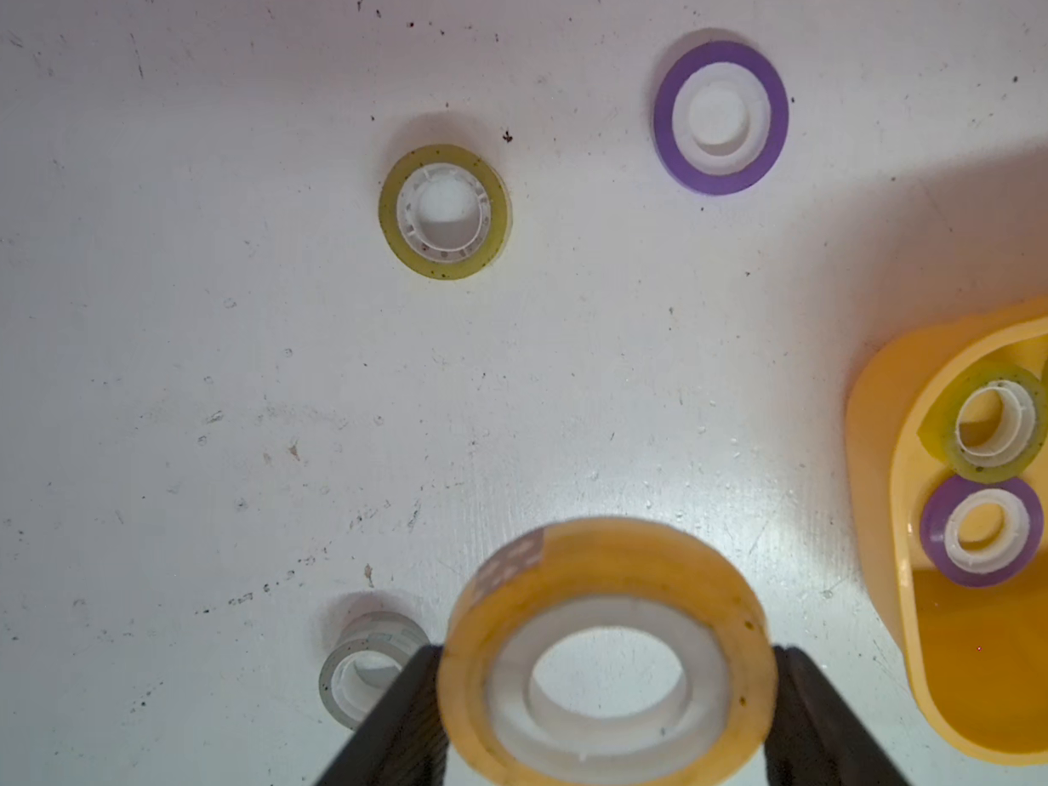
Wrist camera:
Query: Estimate the distance between the camera and the purple roll at (723, 101). Measure in millimetres. Tell me briefly.
Result: It's about 228 mm away.
Query: Find the true width of the purple roll at (723, 101). Measure in millimetres. Tell me briefly.
Result: Best guess: 54 mm.
